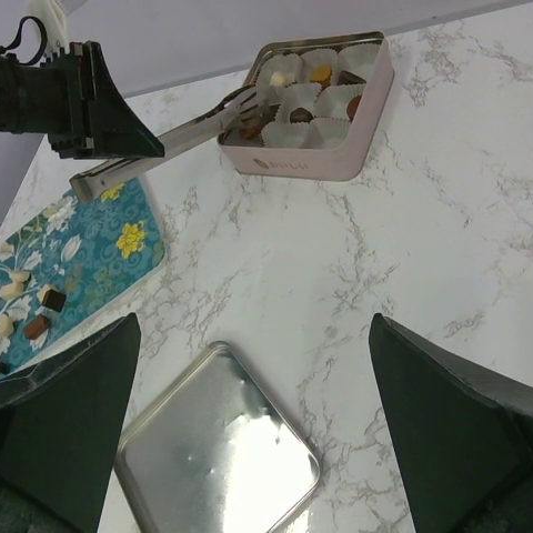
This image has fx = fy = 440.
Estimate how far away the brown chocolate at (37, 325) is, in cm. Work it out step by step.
Actual size ≈ 3.9 cm
Opposite edges: (26, 336), (46, 318)
Size in pixels = √((46 - 26)² + (336 - 318)²) = 27 px
Distance from the camera = focal length × actual size / size in pixels = 440 × 3.9 / 27 = 63.6 cm
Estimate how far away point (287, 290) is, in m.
0.48
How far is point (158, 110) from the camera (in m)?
0.75
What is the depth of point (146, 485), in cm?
45.4
